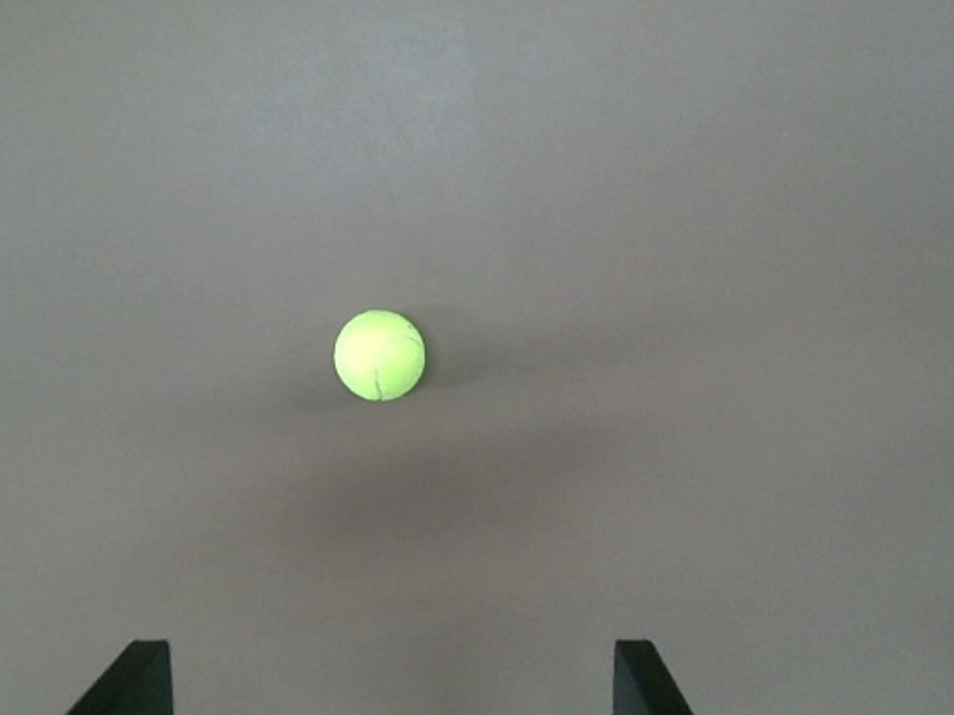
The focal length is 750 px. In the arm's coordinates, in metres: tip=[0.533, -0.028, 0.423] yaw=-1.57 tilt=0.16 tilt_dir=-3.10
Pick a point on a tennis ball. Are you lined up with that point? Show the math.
Tennis ball: at (379, 351)
Where the gripper would land: (423, 311)
Gap right in the picture ≈ -0.031 m
Gap up in the picture ≈ -0.017 m
Picture right, in the arm's axes = (cos(yaw), sin(yaw)) = (cos(-1.57), sin(-1.57)) = (0.001, -1.000)
Picture up, in the arm's axes = (-sin(yaw), cos(yaw)) = (1.000, 0.001)
Move = gap right · picture right + gap up · picture up = -0.031 · (0.001, -1.000) + (-0.017) · (1.000, 0.001) = (-0.017, 0.031) m
Goal = tip + move = (0.533, -0.028) + (-0.017, 0.031) = (0.516, 0.003) m
Length of the move = √((-0.017)² + 0.031²) = 0.035 m
Lined up (within 0.02 m)? 0.035 ≥ 0.02, so no
